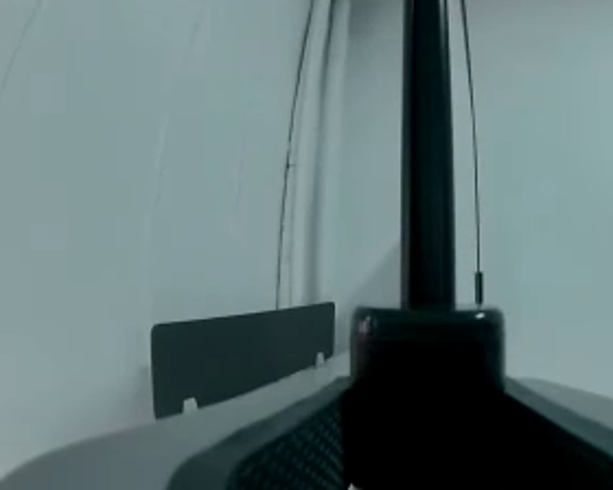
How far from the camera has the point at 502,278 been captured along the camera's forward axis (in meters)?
1.280

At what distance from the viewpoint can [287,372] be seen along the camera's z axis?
1193 millimetres

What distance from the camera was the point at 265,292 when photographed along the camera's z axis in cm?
129.3

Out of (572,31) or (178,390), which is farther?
(572,31)

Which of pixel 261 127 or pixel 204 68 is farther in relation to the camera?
pixel 261 127

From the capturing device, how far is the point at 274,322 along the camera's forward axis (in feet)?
3.765

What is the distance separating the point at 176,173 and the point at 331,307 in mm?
801

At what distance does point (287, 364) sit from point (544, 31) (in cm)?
196.4

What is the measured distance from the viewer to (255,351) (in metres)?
1.072

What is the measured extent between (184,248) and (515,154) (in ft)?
4.561

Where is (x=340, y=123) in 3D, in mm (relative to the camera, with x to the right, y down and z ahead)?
(148, -601, 1583)

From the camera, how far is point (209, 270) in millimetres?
1086

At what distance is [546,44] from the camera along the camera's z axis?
46.32 inches

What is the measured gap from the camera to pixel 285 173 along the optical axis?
1.389 m

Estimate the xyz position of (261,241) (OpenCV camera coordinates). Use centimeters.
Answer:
(-16.8, -1.2, 127.9)

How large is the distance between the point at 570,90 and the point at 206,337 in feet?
5.870

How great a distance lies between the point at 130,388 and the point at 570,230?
1.665 metres

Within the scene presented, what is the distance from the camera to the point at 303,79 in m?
1.411

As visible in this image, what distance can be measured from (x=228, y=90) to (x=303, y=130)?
37.3 centimetres

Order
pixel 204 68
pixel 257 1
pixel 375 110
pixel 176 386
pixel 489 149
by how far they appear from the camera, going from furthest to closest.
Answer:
1. pixel 375 110
2. pixel 489 149
3. pixel 257 1
4. pixel 204 68
5. pixel 176 386

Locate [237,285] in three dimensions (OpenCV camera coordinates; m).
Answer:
(-0.237, 0.138, 1.180)

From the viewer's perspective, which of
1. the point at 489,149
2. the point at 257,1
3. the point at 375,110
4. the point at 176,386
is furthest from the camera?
the point at 375,110

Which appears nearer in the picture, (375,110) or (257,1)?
(257,1)
